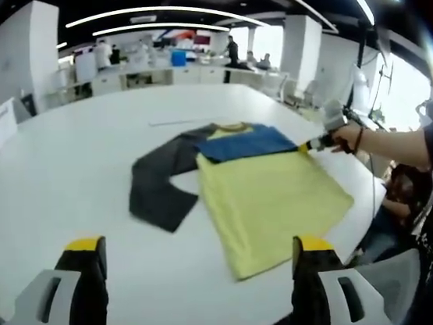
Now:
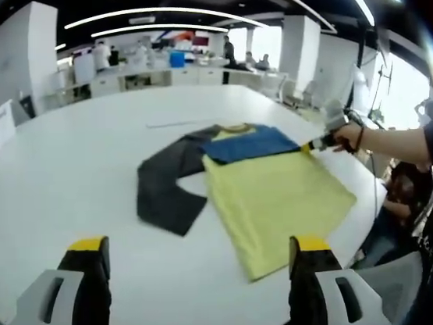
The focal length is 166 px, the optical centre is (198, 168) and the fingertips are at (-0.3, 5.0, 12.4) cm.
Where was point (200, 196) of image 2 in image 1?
[192, 194]
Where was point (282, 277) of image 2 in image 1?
[273, 277]
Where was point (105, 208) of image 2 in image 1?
[100, 206]
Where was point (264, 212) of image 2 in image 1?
[256, 211]
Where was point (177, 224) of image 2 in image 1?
[168, 221]
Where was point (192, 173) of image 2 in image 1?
[185, 171]
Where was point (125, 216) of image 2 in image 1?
[118, 214]
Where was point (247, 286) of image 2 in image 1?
[235, 285]
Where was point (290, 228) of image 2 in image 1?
[286, 228]
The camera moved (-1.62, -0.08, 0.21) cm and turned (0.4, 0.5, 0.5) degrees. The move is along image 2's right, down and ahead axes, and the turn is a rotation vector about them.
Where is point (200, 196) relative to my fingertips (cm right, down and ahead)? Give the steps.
Match in image 1: (192, 194)
Lens distortion: small
Corrected for the turn = (192, 194) rotated by (-0.4, -0.5, -0.5) degrees = (191, 195)
Parallax in x = 191 - 200 = -9 px, too small to triangulate
Depth ≈ 29.6 cm
Right of the camera = (x - centre x) × depth / focal length = (200 - 198) × 29.6 / 166 = 0.4 cm
Down from the camera = (y - centre y) × depth / focal length = (196 - 168) × 29.6 / 166 = 5.0 cm
Offset = (right, down, depth) - fingertips = (0.4, 5.0, 29.6) - (-0.3, 5.0, 12.4) = (0.7, 0.0, 17.2) cm
Is that point where the fingertips would close? no
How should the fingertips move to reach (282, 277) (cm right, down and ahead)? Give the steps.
Match in image 1: (273, 277)
Lens distortion: too large to triangulate
Depth ≈ 17.7 cm
Right of the camera ≈ 12.1 cm
Down from the camera ≈ 15.6 cm
Offset = (right, down, depth) - fingertips = (12.1, 15.6, 17.7) - (-0.3, 5.0, 12.4) = (12.4, 10.6, 5.3) cm
Is that point where the fingertips would close? no
